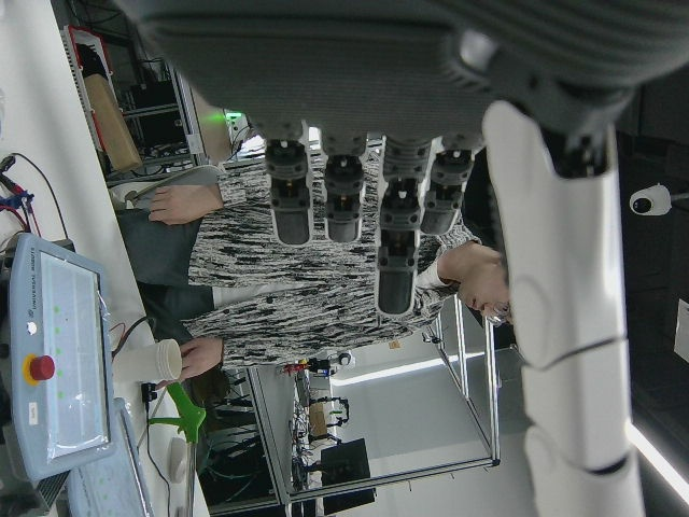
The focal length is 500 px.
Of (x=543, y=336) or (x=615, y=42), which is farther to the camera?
(x=543, y=336)

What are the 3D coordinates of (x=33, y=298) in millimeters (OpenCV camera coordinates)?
(-390, 53, 620)

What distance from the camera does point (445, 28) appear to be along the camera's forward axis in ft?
0.230

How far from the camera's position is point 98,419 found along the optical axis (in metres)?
0.725

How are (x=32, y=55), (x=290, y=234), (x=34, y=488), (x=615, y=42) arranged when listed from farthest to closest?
(x=32, y=55), (x=34, y=488), (x=290, y=234), (x=615, y=42)

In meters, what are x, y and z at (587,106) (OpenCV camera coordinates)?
(0.032, -0.020, 0.066)

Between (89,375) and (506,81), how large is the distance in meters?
0.787

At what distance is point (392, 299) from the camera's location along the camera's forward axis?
0.215 m

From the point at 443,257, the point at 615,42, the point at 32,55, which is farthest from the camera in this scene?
the point at 443,257

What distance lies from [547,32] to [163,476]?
127.7 cm

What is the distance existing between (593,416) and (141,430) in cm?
114.0

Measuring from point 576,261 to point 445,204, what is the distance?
0.134 metres

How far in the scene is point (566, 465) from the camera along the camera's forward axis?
3.81 inches

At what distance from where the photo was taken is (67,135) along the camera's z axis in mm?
966

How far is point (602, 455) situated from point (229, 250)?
1210 millimetres

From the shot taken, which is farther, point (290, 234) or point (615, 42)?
point (290, 234)

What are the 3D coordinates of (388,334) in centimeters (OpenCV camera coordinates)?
(11.3, 21.1, 134.5)

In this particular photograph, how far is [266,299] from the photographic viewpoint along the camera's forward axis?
1.291 metres

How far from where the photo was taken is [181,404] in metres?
1.157

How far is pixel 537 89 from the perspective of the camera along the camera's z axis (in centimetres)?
6.8

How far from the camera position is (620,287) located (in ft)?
0.284

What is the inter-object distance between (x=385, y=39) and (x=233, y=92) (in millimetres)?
30

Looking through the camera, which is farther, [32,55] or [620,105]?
[32,55]
